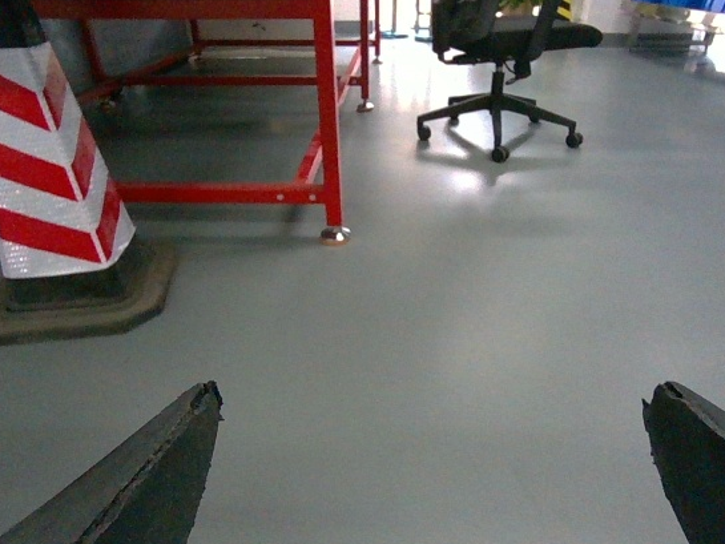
What's the range from the camera to point (x=100, y=230)? Tell me briefly.

Around 1.09 metres.

whether point (x=576, y=152) is farther from the viewer than point (x=139, y=262)

Yes

Point (x=455, y=201) is how far from the camera? Tell me briefly.

Estimated at 1.63 metres.

depth from camera for point (x=170, y=277)
Tell me briefly.

About 1.25 metres.

